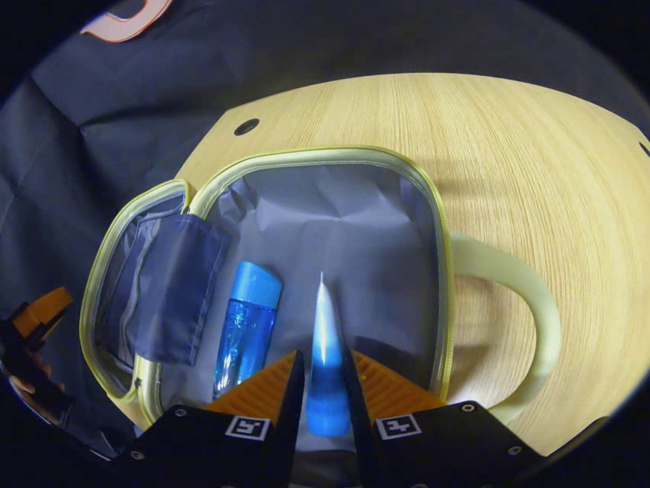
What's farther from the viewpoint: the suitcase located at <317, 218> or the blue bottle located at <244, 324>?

the suitcase

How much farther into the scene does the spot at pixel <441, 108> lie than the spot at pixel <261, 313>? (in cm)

9.1 cm

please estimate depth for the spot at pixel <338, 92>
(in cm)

36.6 cm

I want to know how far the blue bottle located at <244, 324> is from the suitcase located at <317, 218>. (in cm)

12.9 cm

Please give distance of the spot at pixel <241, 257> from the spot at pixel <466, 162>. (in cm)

26.7 cm

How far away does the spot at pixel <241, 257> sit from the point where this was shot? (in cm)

23.7 cm

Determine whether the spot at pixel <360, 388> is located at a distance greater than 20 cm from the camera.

no

